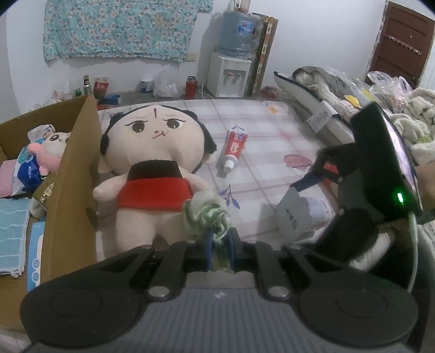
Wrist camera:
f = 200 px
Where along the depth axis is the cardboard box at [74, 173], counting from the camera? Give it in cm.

19.3 centimetres

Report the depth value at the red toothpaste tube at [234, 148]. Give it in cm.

35.9 centimetres

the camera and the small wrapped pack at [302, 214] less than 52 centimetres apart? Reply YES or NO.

YES

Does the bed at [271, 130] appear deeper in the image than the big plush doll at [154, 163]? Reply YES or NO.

YES

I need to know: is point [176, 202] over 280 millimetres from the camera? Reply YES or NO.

NO

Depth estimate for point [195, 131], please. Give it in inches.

10.3 inches

